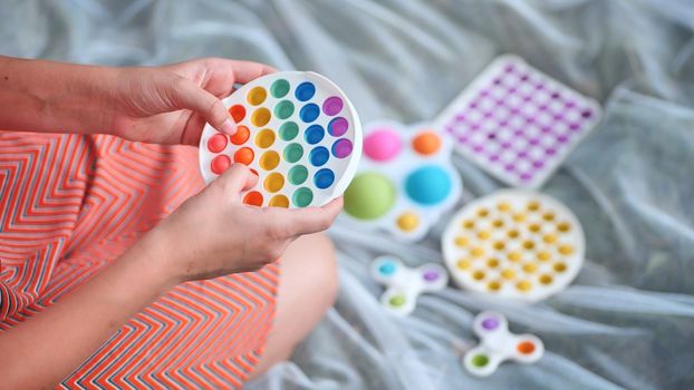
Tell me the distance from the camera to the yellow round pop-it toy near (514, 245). 102.3 centimeters
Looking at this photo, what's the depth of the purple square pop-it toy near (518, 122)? 112.5 centimeters
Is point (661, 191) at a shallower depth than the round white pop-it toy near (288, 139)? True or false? false
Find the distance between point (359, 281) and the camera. 102.3 centimeters
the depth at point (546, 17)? 114.2 centimeters
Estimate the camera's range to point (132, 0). 117.2 centimeters
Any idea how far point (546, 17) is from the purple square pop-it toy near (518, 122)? 11.3 centimeters
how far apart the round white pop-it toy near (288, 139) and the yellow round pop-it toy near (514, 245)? 28.4 centimeters
